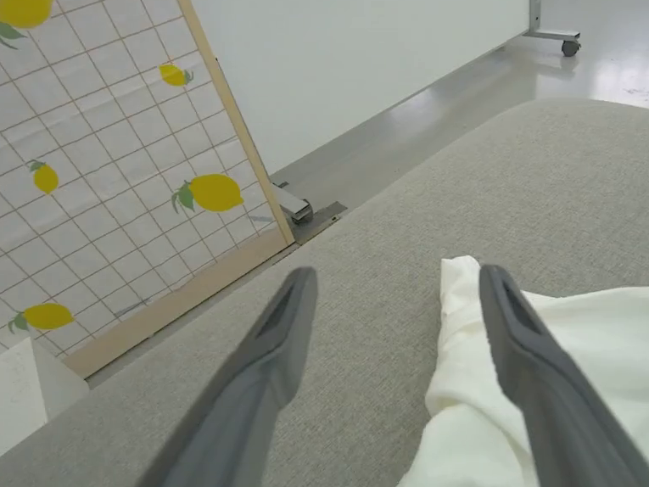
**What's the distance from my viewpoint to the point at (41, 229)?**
~684 mm.

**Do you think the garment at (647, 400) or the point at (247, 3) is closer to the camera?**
The garment at (647, 400).

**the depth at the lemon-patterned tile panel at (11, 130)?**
~612 mm.

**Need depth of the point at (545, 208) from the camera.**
~322 mm.

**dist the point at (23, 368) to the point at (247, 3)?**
~761 mm.

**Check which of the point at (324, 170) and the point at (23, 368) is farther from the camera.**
The point at (324, 170).

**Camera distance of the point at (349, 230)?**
~380 mm.

